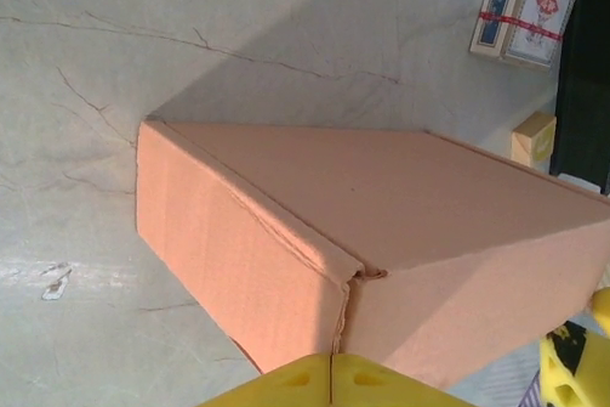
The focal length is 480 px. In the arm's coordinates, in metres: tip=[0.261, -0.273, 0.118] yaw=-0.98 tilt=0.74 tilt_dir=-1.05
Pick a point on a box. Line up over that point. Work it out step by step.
Box: pixel (415, 253)
Going straight down, the gripper lands at: (254, 314)
Error right in the image ~ 0.026 m
Error up in the image ~ 0.017 m
Image right, in the arm's axes = (cos(yaw), sin(yaw)) = (cos(-0.98), sin(-0.98)) = (0.557, -0.830)
Image up, in the arm's axes = (-sin(yaw), cos(yaw)) = (0.830, 0.557)
Move = error right * image right + error up * image up = 0.026 * (0.557, -0.830) + 0.017 * (0.830, 0.557) = (0.029, -0.012) m
Goal = tip + move = (0.261, -0.273) + (0.029, -0.012) = (0.290, -0.285) m
Length of the move = sqrt(0.029**2 + (-0.012)**2) = 0.031 m
Lined up before moving (within 0.02 m)? 0.031 >= 0.02, so no
